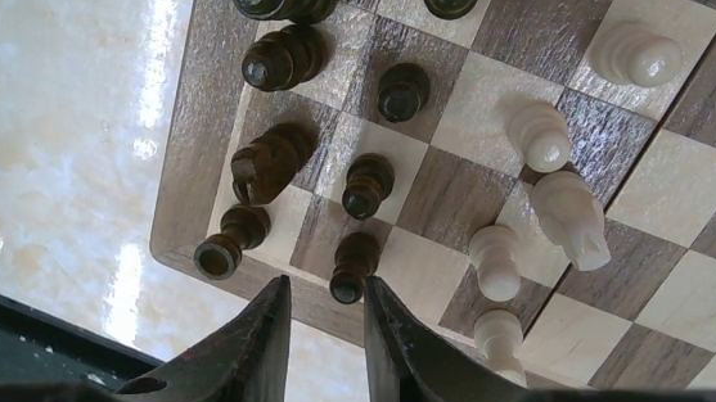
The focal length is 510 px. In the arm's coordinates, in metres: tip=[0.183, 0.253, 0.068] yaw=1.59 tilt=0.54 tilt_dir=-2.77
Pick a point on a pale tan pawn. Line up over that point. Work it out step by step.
Pale tan pawn: at (630, 54)
Spot straight below the gripper: (335, 270)
Gap right in the image ≈ 0.071 m
Gap up in the image ≈ 0.067 m
Image right, in the arm's axes = (cos(yaw), sin(yaw)) = (cos(1.59), sin(1.59)) = (-0.019, 1.000)
Image up, in the arm's axes = (-sin(yaw), cos(yaw)) = (-1.000, -0.019)
Move = gap right × image right + gap up × image up = 0.071 × (-0.019, 1.000) + 0.067 × (-1.000, -0.019) = (-0.068, 0.070) m
Goal = tip + move = (0.183, 0.253) + (-0.068, 0.070) = (0.115, 0.323) m
Length of the move = √((-0.068)² + 0.070²) = 0.098 m
Lined up before moving (within 0.02 m)? 0.098 ≥ 0.02, so no
